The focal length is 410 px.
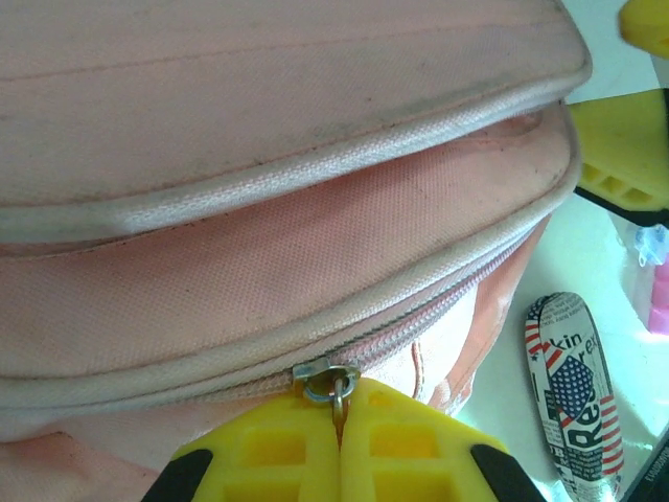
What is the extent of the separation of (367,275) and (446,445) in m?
0.03

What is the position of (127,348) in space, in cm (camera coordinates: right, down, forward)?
(-3.6, 1.7, 7.1)

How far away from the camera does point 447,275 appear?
9.1 cm

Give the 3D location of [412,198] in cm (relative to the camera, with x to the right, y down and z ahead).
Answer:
(1.7, -1.1, 8.9)

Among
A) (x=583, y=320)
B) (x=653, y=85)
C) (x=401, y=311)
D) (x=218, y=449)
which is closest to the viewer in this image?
(x=218, y=449)

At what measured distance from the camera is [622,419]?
1.174 feet

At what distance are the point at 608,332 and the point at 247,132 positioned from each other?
1.302ft

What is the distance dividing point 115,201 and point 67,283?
0.02 m

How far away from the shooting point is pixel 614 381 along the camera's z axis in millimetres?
357

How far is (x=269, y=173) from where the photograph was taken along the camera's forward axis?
0.234ft

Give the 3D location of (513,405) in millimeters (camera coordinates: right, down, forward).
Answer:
(131, 113, 299)

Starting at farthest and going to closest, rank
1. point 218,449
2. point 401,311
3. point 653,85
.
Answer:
point 653,85 → point 401,311 → point 218,449

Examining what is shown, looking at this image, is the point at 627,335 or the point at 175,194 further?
the point at 627,335

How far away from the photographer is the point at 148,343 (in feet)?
0.23

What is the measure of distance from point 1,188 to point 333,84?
0.198 ft

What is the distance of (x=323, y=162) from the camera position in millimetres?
74

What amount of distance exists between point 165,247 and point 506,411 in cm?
29.1

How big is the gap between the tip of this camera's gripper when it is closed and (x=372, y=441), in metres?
0.02

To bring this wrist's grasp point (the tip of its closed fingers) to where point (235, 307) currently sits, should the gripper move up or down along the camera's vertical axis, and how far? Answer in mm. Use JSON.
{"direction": "up", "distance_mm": 24}

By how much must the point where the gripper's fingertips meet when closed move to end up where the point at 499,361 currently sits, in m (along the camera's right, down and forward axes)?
(0.117, 0.045, 0.202)

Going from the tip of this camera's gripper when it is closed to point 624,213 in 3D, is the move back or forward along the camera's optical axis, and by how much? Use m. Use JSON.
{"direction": "forward", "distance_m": 0.095}

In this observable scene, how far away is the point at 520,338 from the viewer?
307mm

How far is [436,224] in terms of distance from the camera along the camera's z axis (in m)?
0.09

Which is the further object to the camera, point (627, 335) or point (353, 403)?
point (627, 335)

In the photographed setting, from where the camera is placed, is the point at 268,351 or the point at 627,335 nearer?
the point at 268,351

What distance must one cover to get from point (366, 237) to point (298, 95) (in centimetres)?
3.1

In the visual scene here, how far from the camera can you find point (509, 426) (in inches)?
11.59
